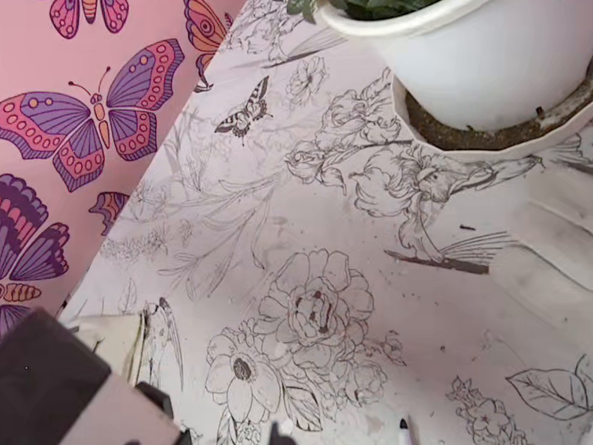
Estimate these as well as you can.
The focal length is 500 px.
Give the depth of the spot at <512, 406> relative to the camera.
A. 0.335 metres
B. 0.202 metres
A
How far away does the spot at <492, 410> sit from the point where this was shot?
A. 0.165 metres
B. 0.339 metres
B
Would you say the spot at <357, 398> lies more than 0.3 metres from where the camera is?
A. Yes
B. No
A
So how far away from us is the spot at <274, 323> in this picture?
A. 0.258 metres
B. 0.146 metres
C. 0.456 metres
C
